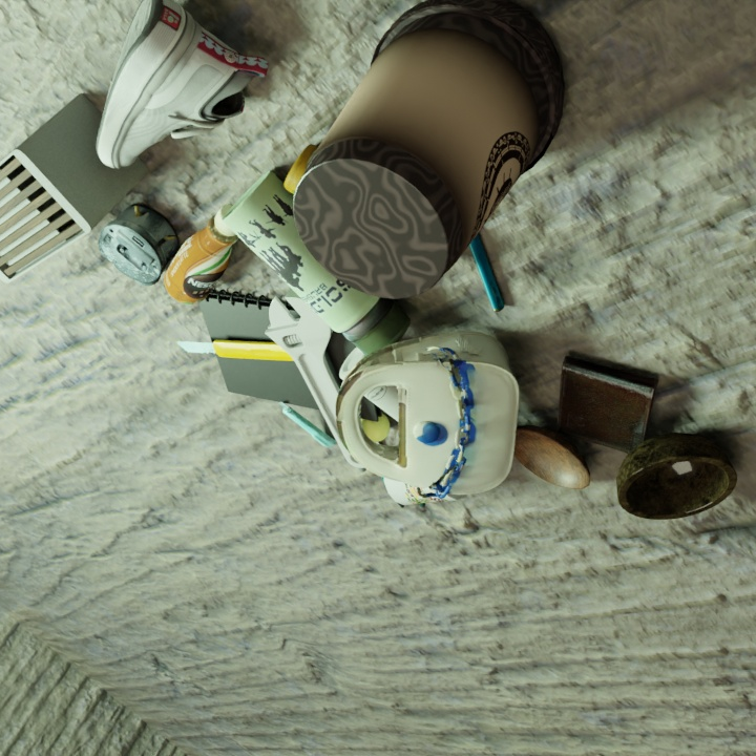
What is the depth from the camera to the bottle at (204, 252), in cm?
113.2
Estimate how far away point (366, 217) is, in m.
0.951
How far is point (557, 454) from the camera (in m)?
1.115
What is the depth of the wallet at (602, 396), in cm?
104.2
